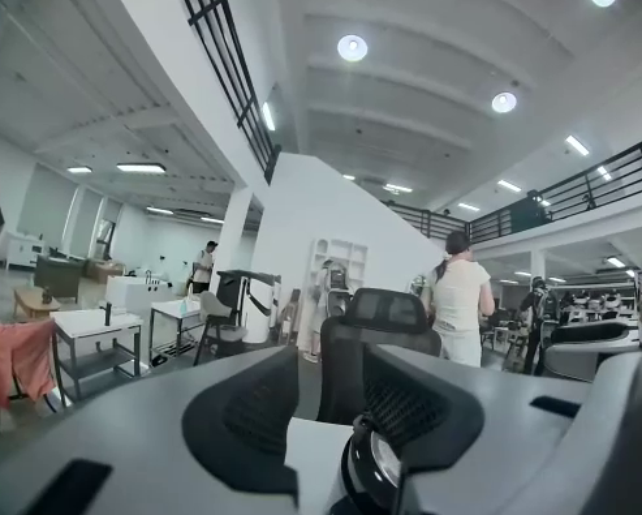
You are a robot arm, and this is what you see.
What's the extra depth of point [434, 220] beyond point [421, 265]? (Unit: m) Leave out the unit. 1.72
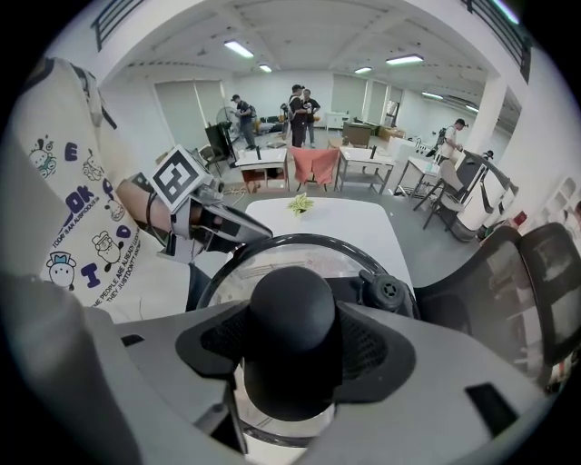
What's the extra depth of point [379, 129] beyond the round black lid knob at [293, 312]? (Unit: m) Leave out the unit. 4.38
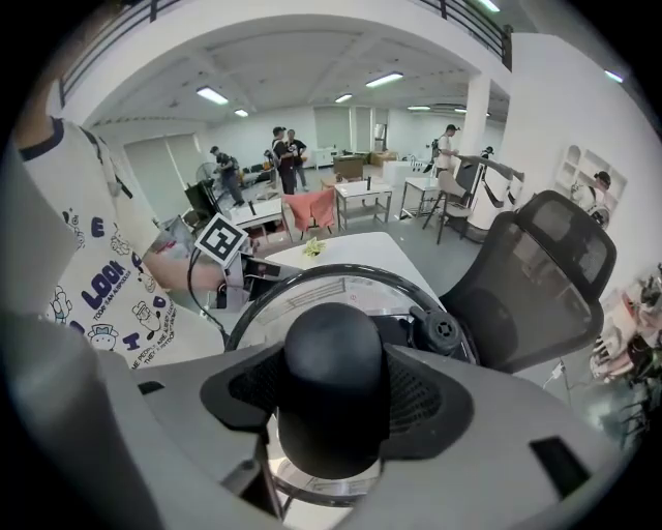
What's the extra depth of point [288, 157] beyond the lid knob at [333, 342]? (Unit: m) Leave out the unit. 2.83
